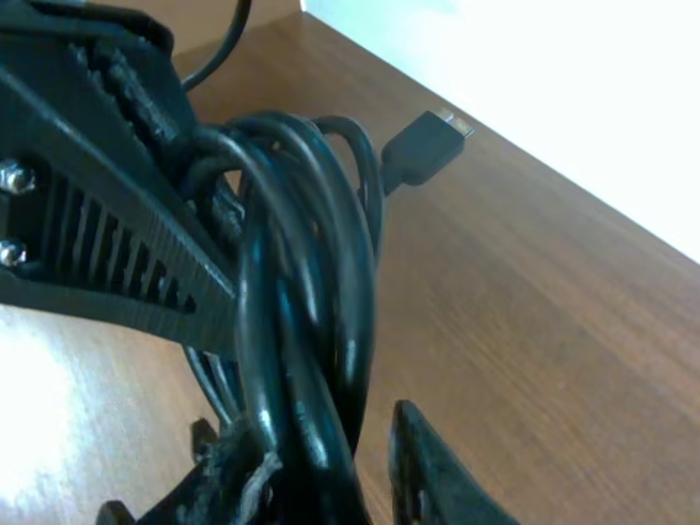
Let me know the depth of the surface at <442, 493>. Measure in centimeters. 6.1 cm.
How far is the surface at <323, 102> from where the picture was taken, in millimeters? 695 mm.
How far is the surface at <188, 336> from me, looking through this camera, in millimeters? 108 mm.
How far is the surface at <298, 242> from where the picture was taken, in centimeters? 8.5 cm.
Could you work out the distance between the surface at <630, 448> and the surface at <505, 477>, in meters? 0.099 m.
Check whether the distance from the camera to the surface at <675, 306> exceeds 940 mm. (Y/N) N.
